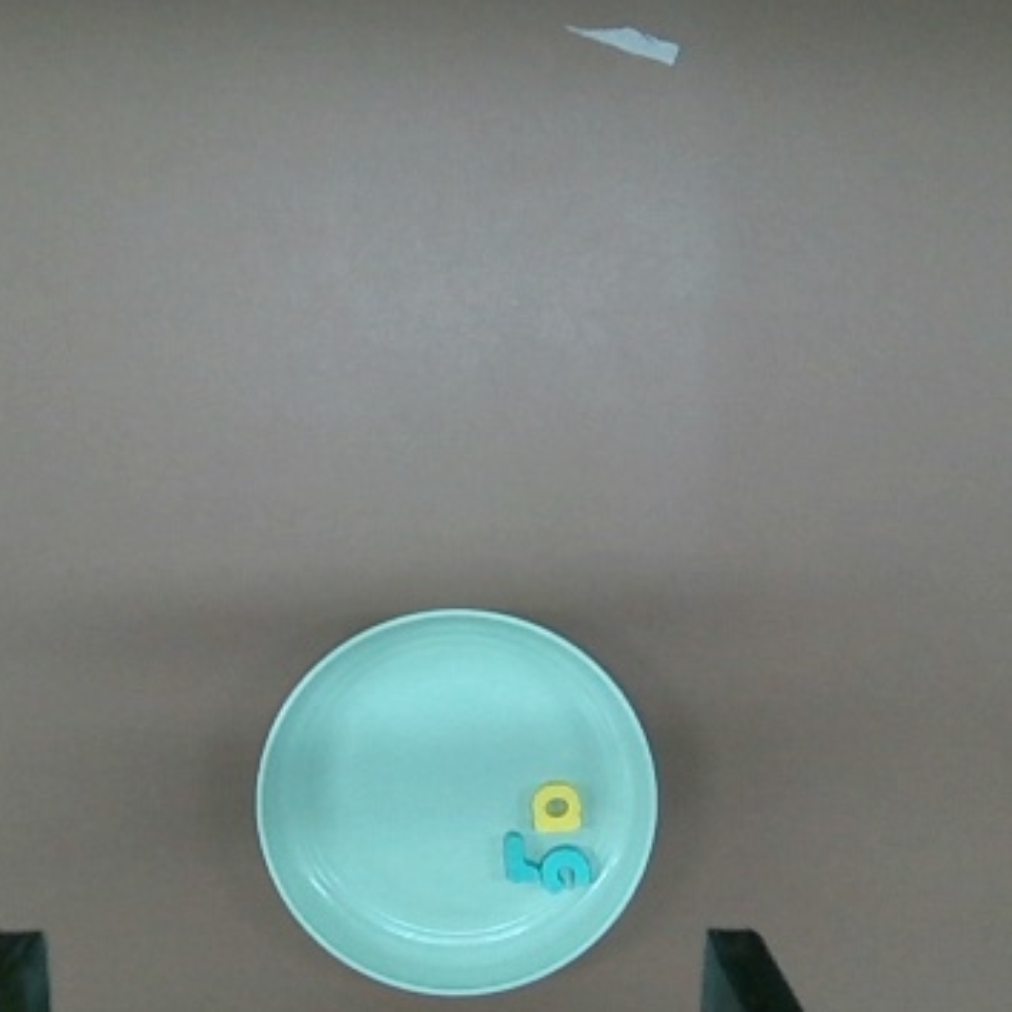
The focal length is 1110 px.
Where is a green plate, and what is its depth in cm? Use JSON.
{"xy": [413, 753], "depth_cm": 56.5}
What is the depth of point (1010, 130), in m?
0.540
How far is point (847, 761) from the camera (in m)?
0.569
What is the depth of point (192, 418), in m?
0.552
